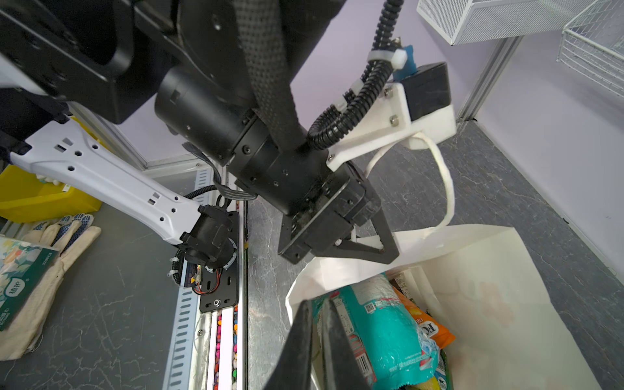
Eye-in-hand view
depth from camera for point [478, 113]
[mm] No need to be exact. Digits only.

693

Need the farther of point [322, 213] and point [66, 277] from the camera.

point [66, 277]

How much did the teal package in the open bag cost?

I can't tell its price from the photo.

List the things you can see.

A black robot arm and gripper, a white arm link, an open pale bag with colourful packages, a yellow bin, white wire baskets and a metal rail.

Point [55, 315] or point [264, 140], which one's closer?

point [264, 140]

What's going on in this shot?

A black robot gripper hangs over an open pale bag holding colourful packaged items, with a grey floor and pale walls behind.

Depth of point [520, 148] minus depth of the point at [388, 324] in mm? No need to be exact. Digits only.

324

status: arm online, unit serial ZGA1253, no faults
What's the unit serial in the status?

ZGA1253

